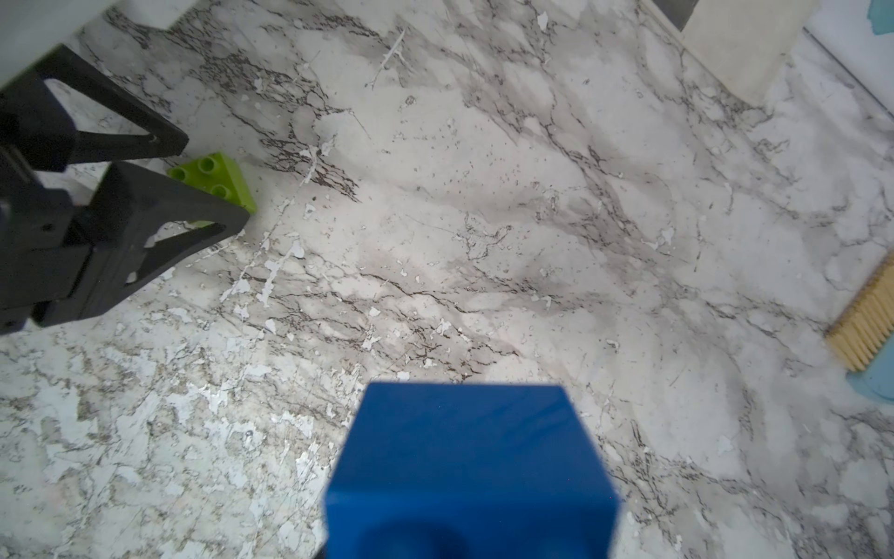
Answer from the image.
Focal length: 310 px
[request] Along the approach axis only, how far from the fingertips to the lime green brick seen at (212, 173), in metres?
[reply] around 0.121 m
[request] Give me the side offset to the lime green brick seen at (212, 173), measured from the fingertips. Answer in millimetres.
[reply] 137 mm left
